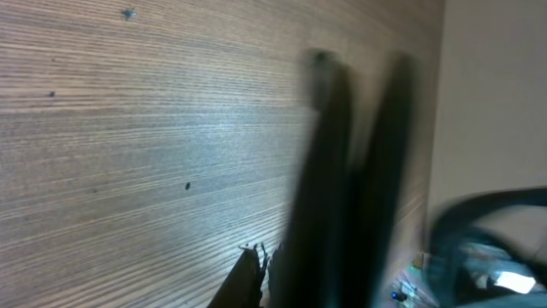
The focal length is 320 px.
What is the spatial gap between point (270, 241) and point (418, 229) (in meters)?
0.583

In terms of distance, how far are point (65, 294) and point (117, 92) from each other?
148 millimetres

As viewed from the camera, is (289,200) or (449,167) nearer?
(289,200)

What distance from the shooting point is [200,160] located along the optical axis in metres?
0.292

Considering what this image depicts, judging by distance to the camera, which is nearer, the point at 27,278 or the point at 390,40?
the point at 27,278

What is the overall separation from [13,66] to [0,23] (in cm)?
2.3

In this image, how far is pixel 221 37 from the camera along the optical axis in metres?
0.295

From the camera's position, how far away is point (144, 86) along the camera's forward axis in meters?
0.245

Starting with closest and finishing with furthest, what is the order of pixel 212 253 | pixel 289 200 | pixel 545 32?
pixel 212 253, pixel 289 200, pixel 545 32

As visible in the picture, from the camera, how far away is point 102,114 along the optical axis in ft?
0.736

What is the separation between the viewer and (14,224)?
0.632 feet

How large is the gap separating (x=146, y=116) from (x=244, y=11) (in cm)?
14.7

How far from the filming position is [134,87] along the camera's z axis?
23.9 cm

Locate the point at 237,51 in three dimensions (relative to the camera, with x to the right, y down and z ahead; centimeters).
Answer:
(-3.6, -10.1, 31.1)

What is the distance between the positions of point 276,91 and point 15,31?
23.5cm

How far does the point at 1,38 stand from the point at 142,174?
122 mm

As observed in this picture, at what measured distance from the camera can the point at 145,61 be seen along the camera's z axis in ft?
0.798

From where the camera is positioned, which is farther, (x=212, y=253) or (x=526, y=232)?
(x=526, y=232)

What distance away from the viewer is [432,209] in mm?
853

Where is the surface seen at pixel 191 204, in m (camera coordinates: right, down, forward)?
(-0.075, 0.047, 0.290)

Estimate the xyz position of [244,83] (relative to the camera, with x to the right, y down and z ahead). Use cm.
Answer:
(-3.0, -7.1, 32.2)

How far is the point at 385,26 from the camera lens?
546 millimetres

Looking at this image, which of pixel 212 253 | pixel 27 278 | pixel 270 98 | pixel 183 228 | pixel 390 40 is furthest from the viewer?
pixel 390 40
